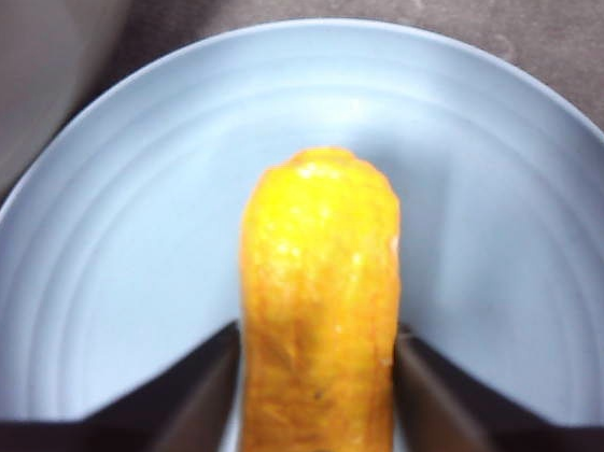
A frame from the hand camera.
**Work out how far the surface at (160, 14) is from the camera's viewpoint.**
7.2 inches.

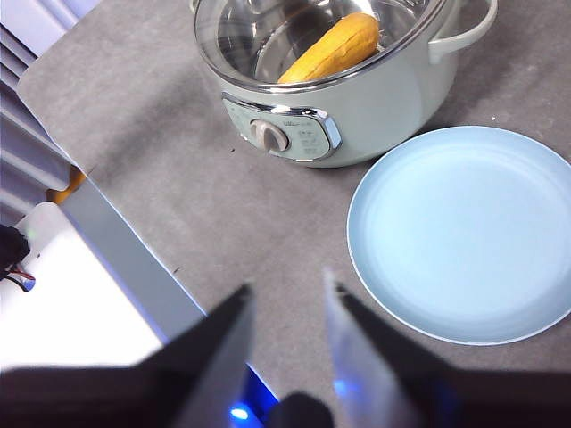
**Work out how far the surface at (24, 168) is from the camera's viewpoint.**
54.7 inches.

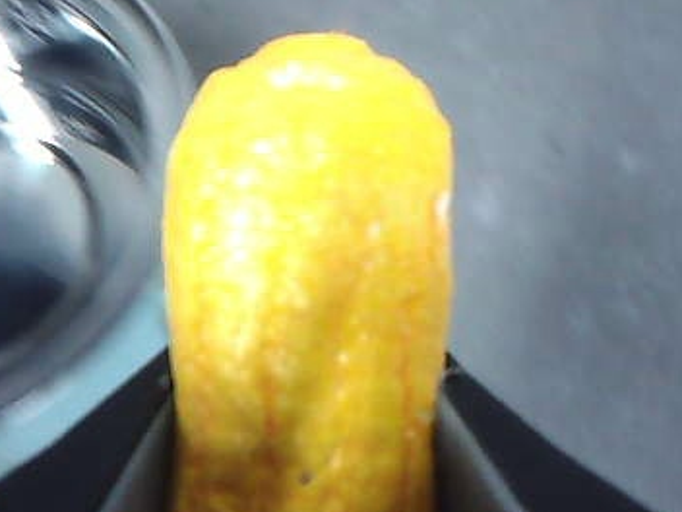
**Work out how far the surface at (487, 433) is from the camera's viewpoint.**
4.0 inches.

